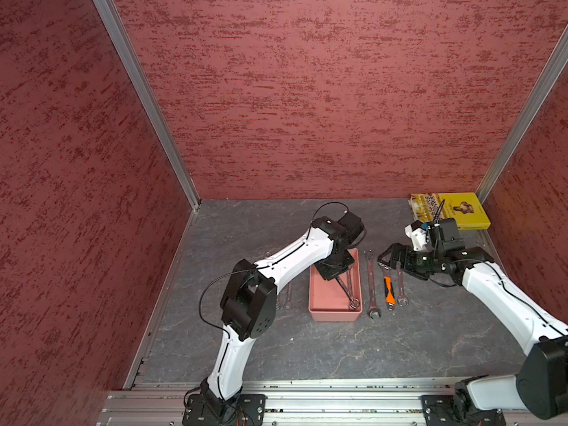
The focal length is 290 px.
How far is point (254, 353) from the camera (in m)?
0.85
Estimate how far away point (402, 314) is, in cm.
93.2
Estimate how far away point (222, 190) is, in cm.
122.7
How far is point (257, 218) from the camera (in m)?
1.18
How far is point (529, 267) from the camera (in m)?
0.96
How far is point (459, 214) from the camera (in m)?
1.15
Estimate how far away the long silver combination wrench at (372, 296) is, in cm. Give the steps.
Edges: (368, 274), (375, 319)
Real span ≈ 15.3 cm
Span in pixels = sqrt((375 - 368)^2 + (319 - 274)^2) = 46 px
Distance from the camera = focal length * real span / span in pixels = 290 * 15.3 / 46 = 96.5 cm
